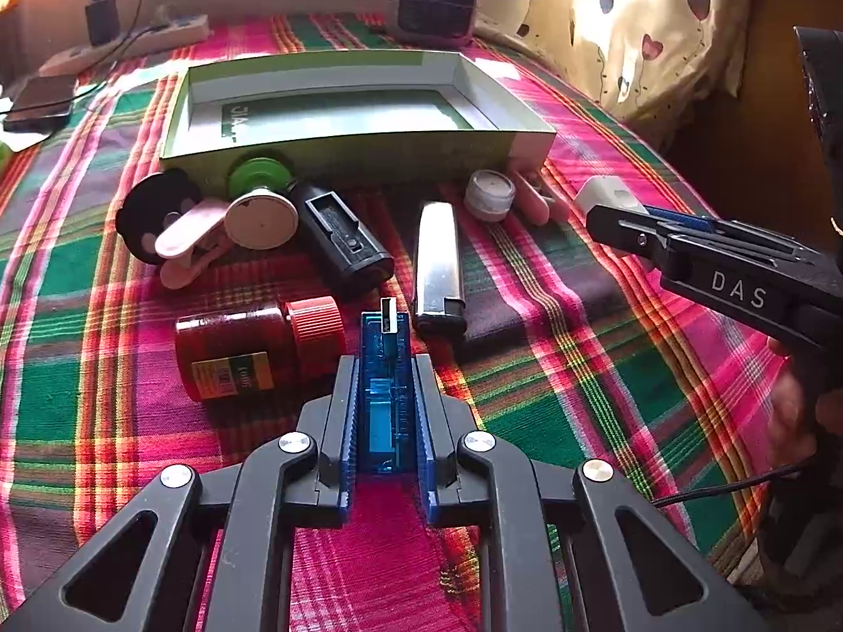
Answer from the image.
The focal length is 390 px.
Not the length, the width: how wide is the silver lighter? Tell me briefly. 0.8 inches or so.
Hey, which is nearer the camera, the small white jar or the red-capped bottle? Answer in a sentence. The red-capped bottle is nearer.
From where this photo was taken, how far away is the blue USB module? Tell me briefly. Roughly 4.2 inches from the viewpoint.
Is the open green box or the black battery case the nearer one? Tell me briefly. the black battery case
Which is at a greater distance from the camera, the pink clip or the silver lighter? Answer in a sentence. The silver lighter is the farther one.
